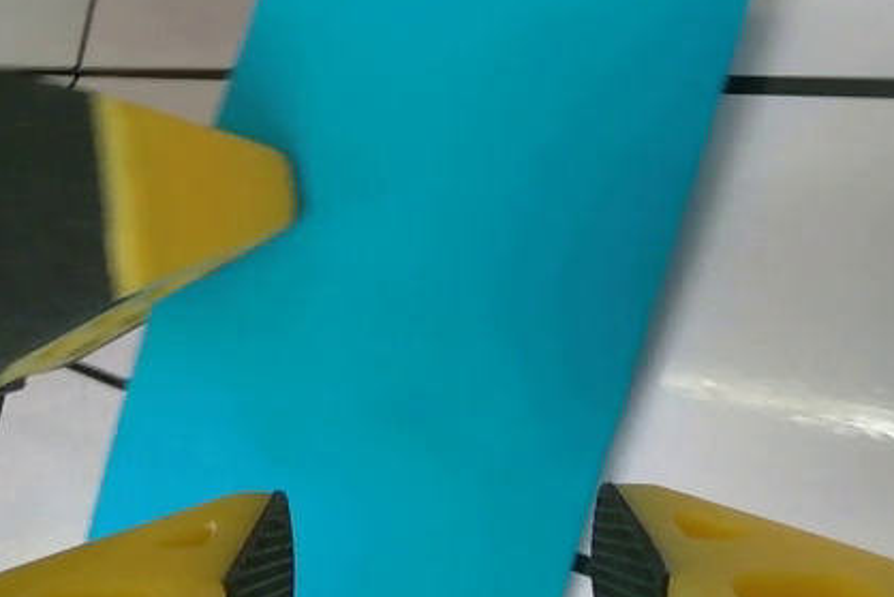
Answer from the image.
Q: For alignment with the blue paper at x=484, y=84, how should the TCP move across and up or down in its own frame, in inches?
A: 0.4 in to the right and 0.9 in up
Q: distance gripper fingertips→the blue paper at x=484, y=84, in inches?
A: Roughly 3.7 in
